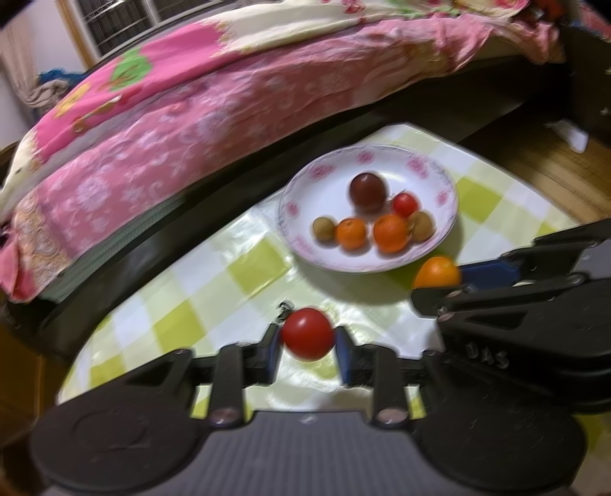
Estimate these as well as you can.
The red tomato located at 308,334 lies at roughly 14.0 cm from the camera.
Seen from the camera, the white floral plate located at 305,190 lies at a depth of 32.0 cm.
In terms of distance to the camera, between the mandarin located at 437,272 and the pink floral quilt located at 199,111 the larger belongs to the pink floral quilt.
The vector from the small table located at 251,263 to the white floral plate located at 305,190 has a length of 10.4 cm.
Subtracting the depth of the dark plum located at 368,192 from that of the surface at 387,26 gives 5.4 cm.
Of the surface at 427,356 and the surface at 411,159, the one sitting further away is the surface at 411,159.
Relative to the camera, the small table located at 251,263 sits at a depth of 30.3 cm.
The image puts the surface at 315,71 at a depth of 29.9 cm.
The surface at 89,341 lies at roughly 29.0 cm from the camera.
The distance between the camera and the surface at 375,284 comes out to 25.3 cm.
